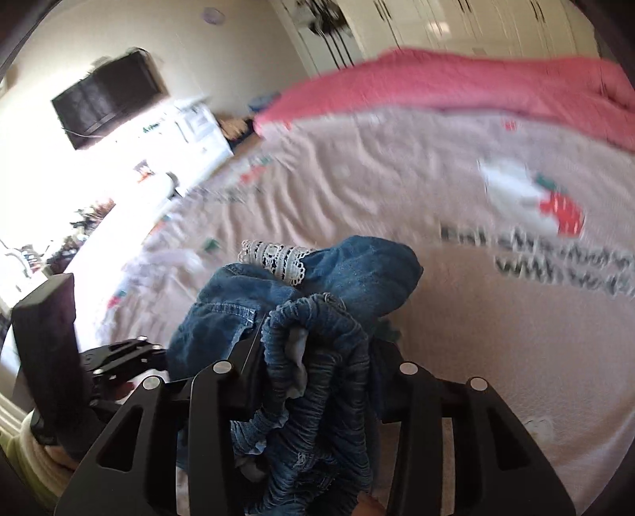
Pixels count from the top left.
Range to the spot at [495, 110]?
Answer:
Approx. 32.7 centimetres.
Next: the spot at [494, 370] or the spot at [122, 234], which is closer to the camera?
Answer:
The spot at [494, 370].
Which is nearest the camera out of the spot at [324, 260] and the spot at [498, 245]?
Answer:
The spot at [324, 260].
